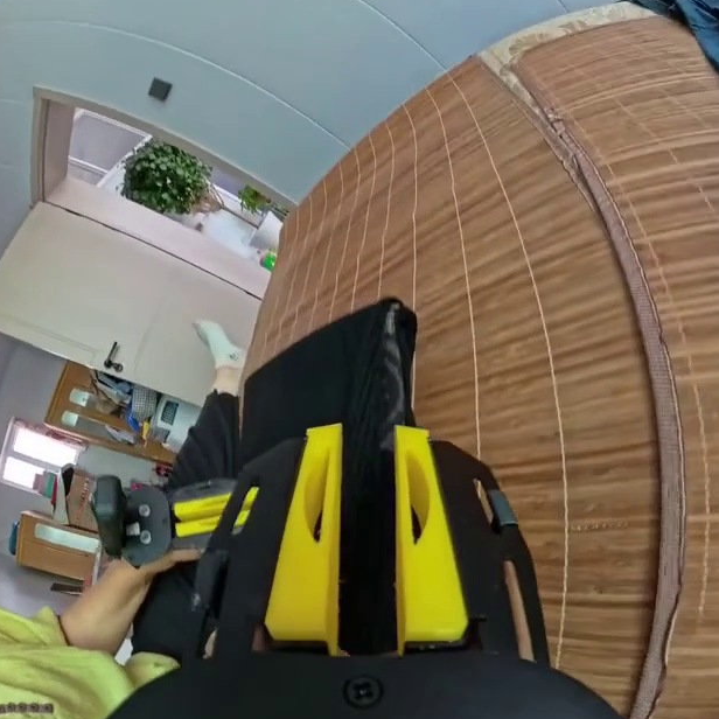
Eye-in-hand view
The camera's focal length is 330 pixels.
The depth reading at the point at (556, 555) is 0.16m.
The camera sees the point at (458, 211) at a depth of 0.40m.
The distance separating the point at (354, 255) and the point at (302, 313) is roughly 0.16m.
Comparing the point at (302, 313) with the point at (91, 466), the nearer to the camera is the point at (302, 313).
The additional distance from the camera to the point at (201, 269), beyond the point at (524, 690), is 2.25m.
